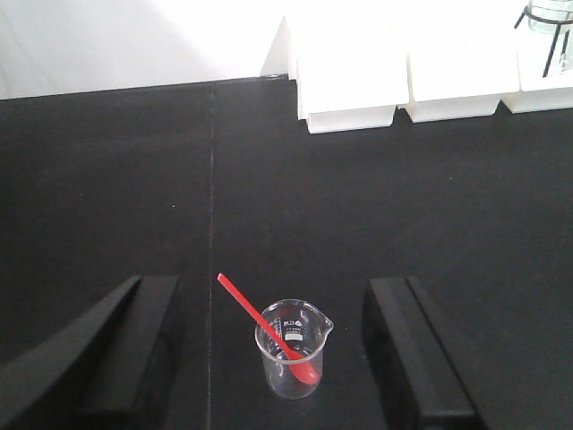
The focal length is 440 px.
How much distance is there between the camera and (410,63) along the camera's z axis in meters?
0.640

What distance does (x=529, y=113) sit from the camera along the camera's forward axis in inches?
27.40

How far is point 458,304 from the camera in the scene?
1.482ft

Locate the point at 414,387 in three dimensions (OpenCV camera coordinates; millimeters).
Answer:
(24, 33, 77)

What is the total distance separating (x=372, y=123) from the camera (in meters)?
0.682

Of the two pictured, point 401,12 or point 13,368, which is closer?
point 13,368

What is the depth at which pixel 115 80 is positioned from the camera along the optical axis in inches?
32.07

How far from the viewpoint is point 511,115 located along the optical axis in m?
0.694

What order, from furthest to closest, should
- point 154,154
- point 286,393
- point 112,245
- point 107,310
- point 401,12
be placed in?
point 401,12 > point 154,154 > point 112,245 > point 286,393 > point 107,310

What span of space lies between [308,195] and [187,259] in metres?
0.177

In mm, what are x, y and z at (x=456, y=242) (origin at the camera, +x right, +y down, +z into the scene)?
(206, 53, 511)

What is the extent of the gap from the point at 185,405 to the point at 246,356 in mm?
68

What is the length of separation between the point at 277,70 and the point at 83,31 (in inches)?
13.40

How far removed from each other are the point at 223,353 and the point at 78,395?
37.2 centimetres

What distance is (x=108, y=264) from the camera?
514 millimetres

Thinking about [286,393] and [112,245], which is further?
[112,245]

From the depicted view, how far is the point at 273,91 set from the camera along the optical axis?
789mm

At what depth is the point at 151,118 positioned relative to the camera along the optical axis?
2.439 ft

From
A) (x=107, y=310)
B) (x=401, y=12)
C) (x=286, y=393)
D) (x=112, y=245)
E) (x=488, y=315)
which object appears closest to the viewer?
(x=107, y=310)

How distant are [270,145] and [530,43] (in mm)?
423

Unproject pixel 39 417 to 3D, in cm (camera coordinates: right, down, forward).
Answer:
(-3.4, 3.1, 6.3)

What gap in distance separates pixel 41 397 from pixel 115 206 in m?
0.552

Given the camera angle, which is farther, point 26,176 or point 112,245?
point 26,176
